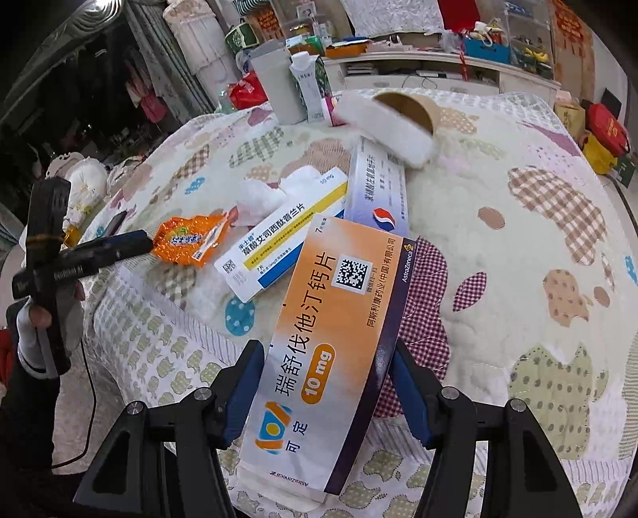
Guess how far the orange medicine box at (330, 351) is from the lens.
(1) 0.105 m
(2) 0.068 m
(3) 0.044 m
1
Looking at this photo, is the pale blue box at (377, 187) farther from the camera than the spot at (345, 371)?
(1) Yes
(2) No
1
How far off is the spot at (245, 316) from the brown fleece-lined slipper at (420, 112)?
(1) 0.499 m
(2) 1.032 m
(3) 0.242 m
3
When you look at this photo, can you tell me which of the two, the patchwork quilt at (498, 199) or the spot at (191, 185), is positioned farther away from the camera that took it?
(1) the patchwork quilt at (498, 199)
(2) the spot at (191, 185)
2
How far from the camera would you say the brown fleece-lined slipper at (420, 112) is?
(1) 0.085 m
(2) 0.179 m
2
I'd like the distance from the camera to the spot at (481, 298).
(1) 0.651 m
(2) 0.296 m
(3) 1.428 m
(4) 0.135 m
4
